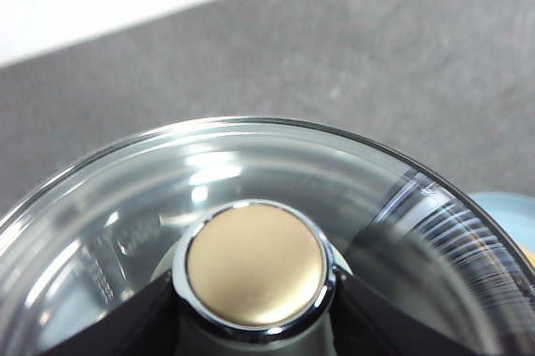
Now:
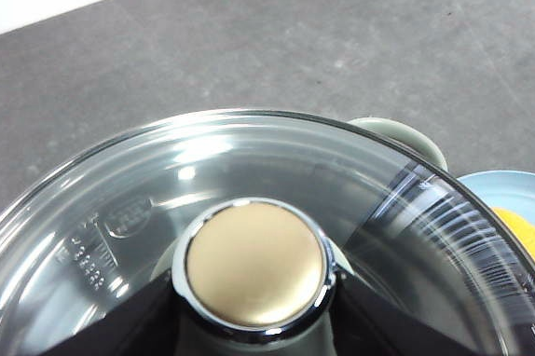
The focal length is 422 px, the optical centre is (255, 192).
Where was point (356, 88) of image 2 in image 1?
[350, 115]
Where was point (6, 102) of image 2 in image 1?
[16, 125]
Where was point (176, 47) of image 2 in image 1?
[180, 75]
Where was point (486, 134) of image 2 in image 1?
[474, 160]
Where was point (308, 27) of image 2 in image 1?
[304, 59]
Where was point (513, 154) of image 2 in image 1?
[499, 178]
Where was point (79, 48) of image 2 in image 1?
[87, 76]
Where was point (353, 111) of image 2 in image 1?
hidden
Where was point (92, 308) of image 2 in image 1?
hidden
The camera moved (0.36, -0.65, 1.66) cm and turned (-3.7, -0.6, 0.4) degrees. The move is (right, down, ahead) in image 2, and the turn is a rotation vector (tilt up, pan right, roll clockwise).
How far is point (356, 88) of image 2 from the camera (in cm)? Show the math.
Same point in image 1: (350, 115)
Lens distortion: small
Corrected for the turn = (350, 115) rotated by (3.7, 0.6, -0.4) degrees = (355, 86)
Parallax in y = 86 - 88 = -2 px, too small to triangulate
Depth: about 45.0 cm
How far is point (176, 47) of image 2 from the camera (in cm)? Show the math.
Same point in image 1: (180, 75)
Lens distortion: small
Corrected for the turn = (180, 75) rotated by (3.7, 0.6, -0.4) degrees = (182, 46)
Parallax in x = 182 - 176 = 6 px, too small to triangulate
Depth: about 49.0 cm
